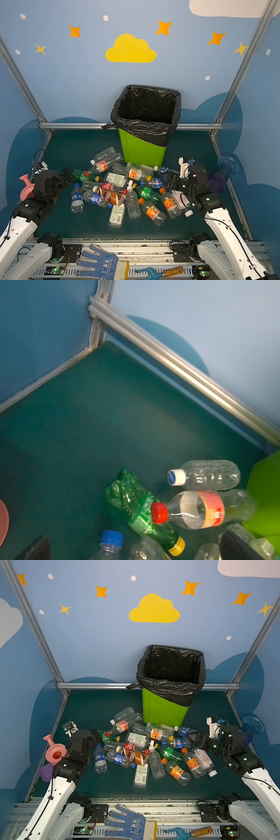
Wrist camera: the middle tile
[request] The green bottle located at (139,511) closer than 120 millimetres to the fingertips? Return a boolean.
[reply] false
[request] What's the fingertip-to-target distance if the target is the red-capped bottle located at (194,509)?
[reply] The fingertips are 8.1 inches from the red-capped bottle located at (194,509).
